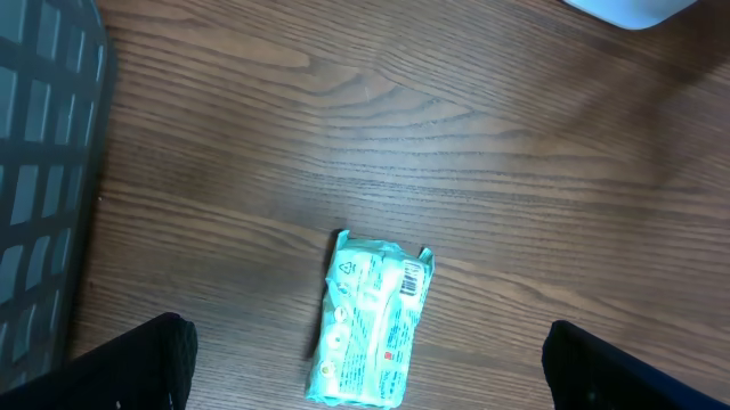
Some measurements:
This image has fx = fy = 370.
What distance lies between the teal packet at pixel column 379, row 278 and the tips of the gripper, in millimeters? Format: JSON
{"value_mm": 174}
